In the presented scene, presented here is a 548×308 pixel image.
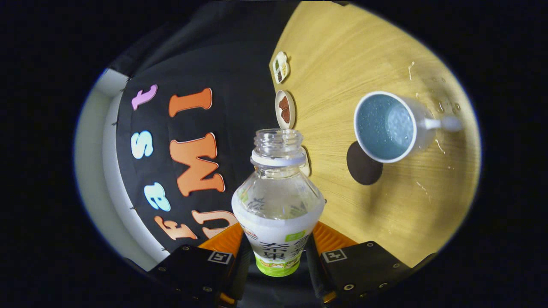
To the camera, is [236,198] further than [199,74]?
No

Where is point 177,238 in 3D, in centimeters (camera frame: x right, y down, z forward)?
(-75.3, 67.5, 67.2)

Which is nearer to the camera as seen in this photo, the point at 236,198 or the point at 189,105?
the point at 236,198

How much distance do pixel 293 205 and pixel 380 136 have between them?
0.17m

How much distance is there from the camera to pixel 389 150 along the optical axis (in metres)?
0.14

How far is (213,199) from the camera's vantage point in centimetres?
70.3

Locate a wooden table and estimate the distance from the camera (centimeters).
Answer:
[385,205], 19.5 centimeters

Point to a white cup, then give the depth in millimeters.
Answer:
[387, 127], 157 millimeters

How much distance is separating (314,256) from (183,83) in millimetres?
1060

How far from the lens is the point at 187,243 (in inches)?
27.13

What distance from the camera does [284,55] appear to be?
1.288 ft

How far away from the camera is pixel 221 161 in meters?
0.70

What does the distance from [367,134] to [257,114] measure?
2.137 feet

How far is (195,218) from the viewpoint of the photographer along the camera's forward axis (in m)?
0.69

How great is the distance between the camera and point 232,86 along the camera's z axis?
677 mm

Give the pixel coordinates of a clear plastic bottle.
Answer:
[277,201]

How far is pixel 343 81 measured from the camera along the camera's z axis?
8.82 inches

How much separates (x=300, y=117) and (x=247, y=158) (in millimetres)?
385

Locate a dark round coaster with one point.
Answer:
(363, 164)

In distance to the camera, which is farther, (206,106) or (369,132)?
(206,106)

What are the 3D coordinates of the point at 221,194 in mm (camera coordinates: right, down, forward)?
(-309, 223, 708)
